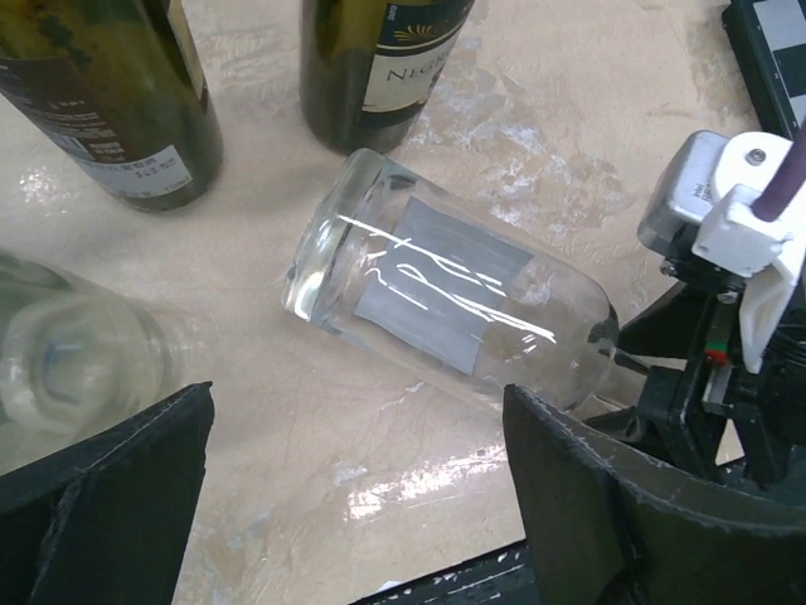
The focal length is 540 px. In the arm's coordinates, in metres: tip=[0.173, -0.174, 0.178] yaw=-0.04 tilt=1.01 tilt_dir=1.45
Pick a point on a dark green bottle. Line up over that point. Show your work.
Dark green bottle: at (379, 43)
Where the gripper would land: (328, 396)
Offset right in the image ~ 0.010 m
Offset up in the image ~ 0.139 m
Image right, in the arm's axes = (cos(yaw), sin(yaw)) = (cos(-0.04), sin(-0.04)) = (0.999, -0.040)
Image up, in the arm's axes = (-sin(yaw), cos(yaw)) = (0.040, 0.999)
Move = offset right * image right + offset up * image up = 0.010 * (0.999, -0.040) + 0.139 * (0.040, 0.999) = (0.016, 0.138) m
Goal = tip + move = (0.173, -0.174) + (0.016, 0.138) = (0.189, -0.036) m
Length of the move = sqrt(0.016**2 + 0.138**2) = 0.139 m
Lined up already (within 0.02 m)? 0.139 >= 0.02, so no
